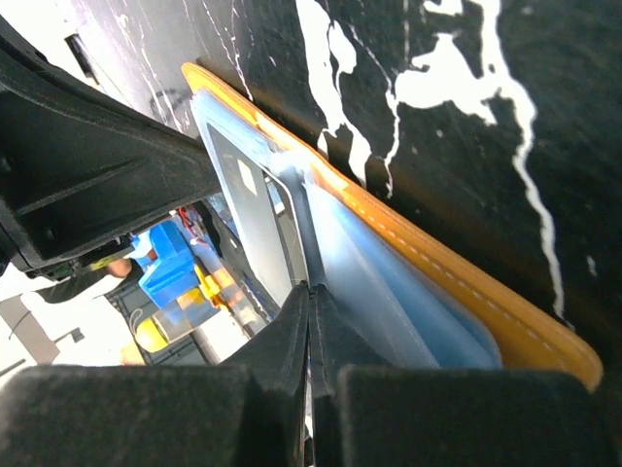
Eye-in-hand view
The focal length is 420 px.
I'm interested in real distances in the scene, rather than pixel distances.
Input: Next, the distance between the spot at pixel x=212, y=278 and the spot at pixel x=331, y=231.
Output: 65.6 centimeters
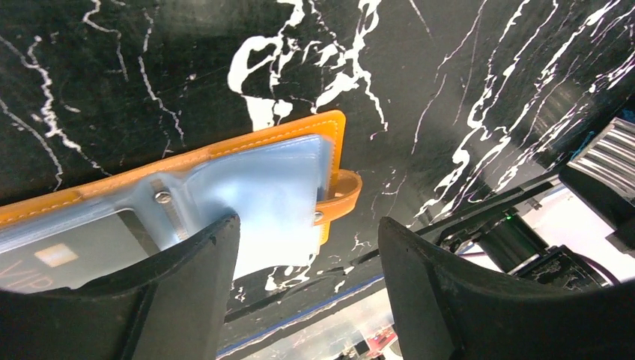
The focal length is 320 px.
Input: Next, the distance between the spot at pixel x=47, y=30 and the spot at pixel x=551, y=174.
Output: 48.8 centimeters
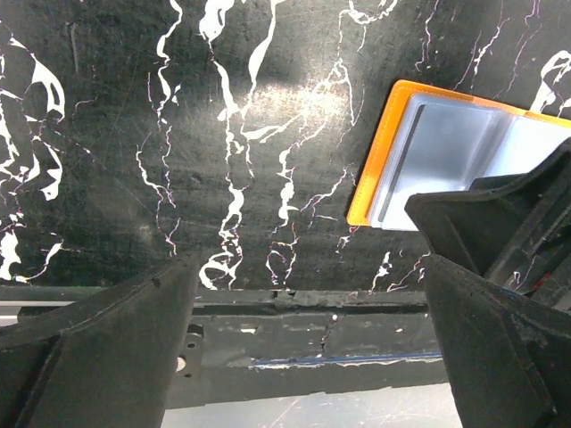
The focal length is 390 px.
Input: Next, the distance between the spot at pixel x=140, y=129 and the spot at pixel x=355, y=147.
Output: 12.8 centimeters
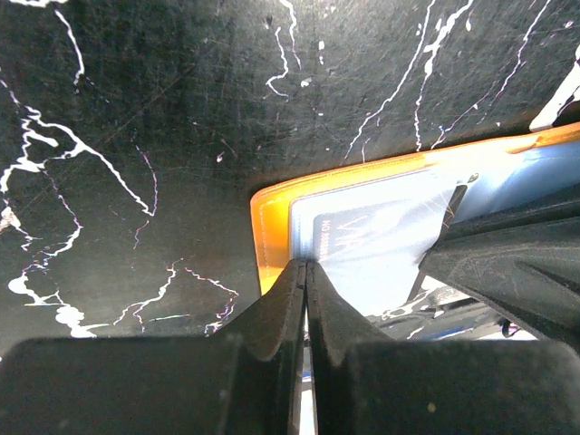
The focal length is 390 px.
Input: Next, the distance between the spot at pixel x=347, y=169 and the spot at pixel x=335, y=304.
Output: 4.4 centimeters
